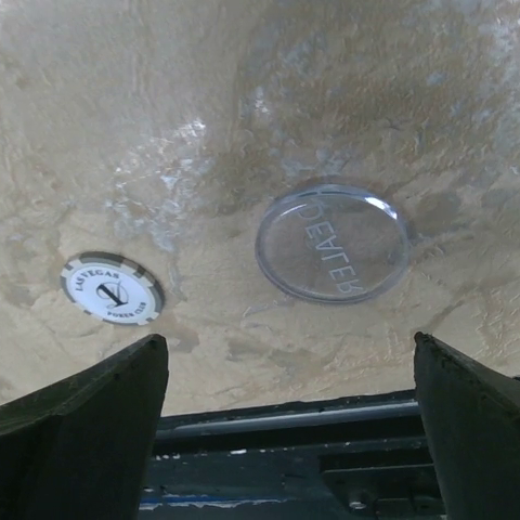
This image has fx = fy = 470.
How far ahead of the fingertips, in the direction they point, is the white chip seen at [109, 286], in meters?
0.036
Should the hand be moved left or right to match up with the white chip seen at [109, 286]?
left
